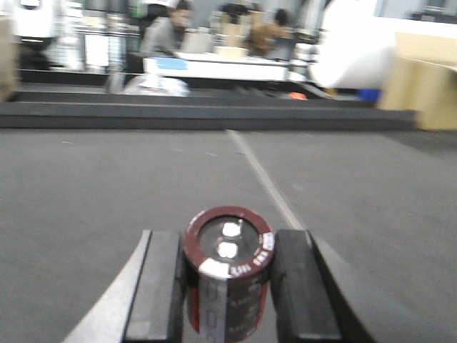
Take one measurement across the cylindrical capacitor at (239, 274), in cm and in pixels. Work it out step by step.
True span ≈ 2.4 cm
Endpoints: (189, 274), (268, 274)
Span in pixels = 268 - 189 = 79 px
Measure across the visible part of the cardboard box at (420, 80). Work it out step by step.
True span ≈ 32.4 cm
Endpoints: (417, 123), (425, 35)
Span in pixels = sqrt((425 - 417)^2 + (123 - 35)^2) = 88 px
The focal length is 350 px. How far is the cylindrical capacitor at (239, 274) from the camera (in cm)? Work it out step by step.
Distance from the camera = focal length * true span / span in pixels = 350 * 2.4 / 79 = 10.6 cm
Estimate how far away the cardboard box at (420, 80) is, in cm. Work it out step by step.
Distance from the camera = focal length * true span / span in pixels = 350 * 32.4 / 88 = 128.9 cm
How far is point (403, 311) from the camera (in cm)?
7.9
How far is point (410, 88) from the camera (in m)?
1.31
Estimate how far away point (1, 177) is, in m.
0.74
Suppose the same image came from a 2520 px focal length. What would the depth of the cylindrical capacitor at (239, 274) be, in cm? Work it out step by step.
Distance from the camera = focal length * true span / span in pixels = 2520 * 2.4 / 79 = 76.6 cm
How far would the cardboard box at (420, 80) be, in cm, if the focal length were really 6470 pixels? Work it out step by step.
Distance from the camera = focal length * true span / span in pixels = 6470 * 32.4 / 88 = 2382.1 cm
